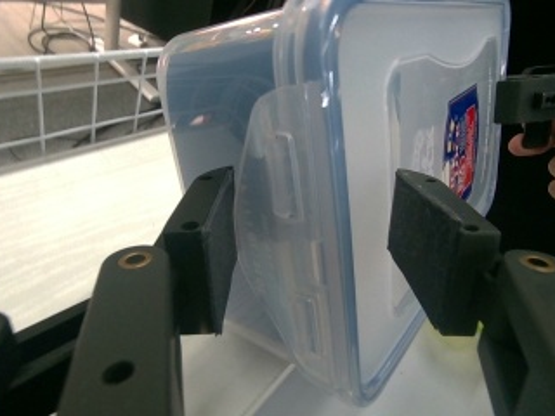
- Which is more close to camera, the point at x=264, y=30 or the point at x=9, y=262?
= point at x=264, y=30
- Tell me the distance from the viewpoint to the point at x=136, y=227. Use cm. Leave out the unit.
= 42.5
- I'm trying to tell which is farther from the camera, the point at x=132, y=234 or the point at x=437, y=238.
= point at x=132, y=234
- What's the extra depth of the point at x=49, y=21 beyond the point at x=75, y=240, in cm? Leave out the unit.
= 142.2
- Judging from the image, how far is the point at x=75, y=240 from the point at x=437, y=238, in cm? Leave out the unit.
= 38.8
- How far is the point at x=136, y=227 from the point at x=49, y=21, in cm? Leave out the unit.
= 189.5
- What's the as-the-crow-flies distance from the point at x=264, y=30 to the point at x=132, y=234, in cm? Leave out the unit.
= 35.4
